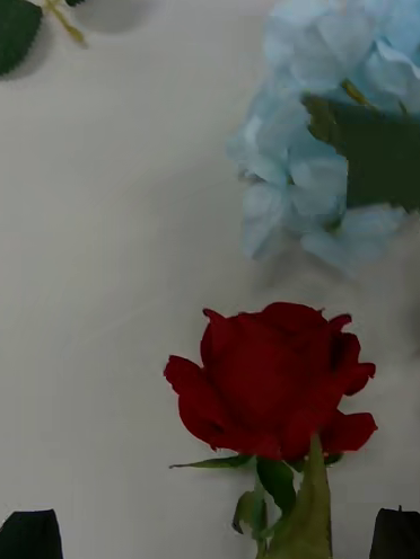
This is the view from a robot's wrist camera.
**Of the two, the surface at 173,526 and the surface at 93,62, which one is farther back?
1: the surface at 173,526 2: the surface at 93,62**
2

**Is the surface at 267,424 further back in the scene than the surface at 193,32?
1: Yes 2: No**
2

**What's the as-the-crow-flies distance from the surface at 93,62 to the surface at 412,346?
1: 23.1 cm 2: 32.6 cm 3: 11.7 cm 4: 16.5 cm**
1

**what is distance of the surface at 338,313 to the camera
1: 99.3 cm 2: 61.2 cm 3: 23.3 cm 4: 37.8 cm**
3

